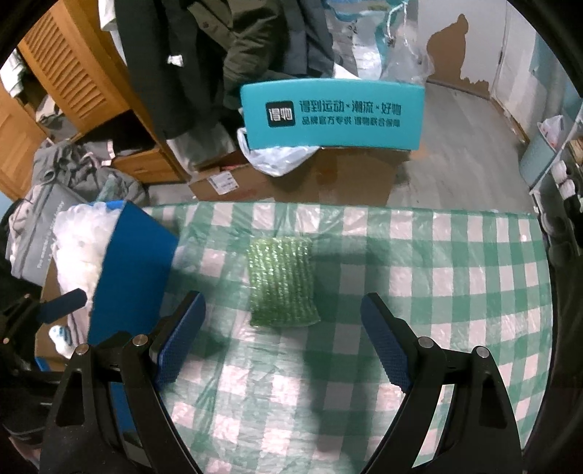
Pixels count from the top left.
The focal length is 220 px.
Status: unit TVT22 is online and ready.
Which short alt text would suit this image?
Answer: A black two-jawed gripper hovers over a checked tabletop in a cluttered room.
Who is nearer to the camera, the surface at x=165, y=368 or the green checked tablecloth at x=419, y=277?
Answer: The surface at x=165, y=368.
Range to the surface at x=463, y=238? Report lengths in centimetres.
Answer: 22.4 centimeters.
I want to know how far the surface at x=111, y=273 is from the camera. Report lengths in centimetres.
Answer: 18.8 centimeters.
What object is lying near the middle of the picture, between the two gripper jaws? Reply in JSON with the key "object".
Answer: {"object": "folded green cloth"}
How far is the surface at x=360, y=418 from me, looking through this camera? Report lengths in centimetres.
Answer: 17.6 centimeters.
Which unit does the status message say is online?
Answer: The unit that is online is TVT22.
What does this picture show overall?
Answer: A robot gripper reaches over a table with a checked cover, with boxes, clothes and other household clutter around its edges.
